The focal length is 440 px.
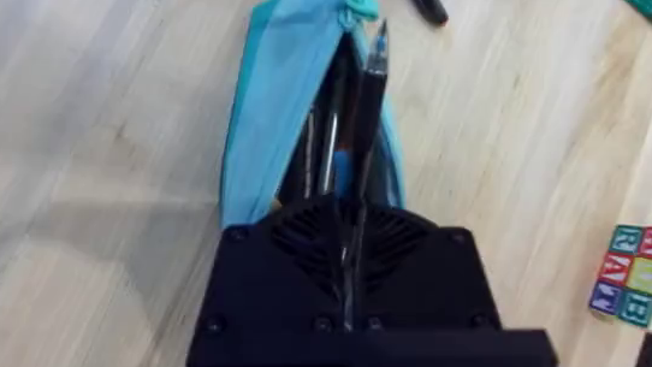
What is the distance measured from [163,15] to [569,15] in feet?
1.195

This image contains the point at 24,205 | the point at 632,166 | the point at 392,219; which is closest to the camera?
the point at 392,219

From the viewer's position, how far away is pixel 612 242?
43.0 cm

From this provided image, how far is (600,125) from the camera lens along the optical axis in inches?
16.74

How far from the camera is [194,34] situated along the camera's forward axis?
29.9cm

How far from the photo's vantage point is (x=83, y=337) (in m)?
0.285

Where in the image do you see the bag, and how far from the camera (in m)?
(255, 140), 0.251 m

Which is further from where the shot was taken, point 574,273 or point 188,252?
point 574,273

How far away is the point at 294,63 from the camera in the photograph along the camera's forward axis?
24.7 centimetres

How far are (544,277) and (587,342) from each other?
8.9 centimetres

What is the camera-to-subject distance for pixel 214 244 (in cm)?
30.8

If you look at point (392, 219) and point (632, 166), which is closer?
point (392, 219)

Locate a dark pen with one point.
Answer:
[368, 80]

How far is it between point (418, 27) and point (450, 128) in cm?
8.8

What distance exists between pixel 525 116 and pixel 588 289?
0.186m

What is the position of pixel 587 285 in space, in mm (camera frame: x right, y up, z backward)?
(257, -101, -425)

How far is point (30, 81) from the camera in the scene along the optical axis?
270mm

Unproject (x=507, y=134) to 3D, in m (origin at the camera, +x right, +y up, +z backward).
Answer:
(0.162, 0.044, -0.387)

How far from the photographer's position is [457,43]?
36.8 cm
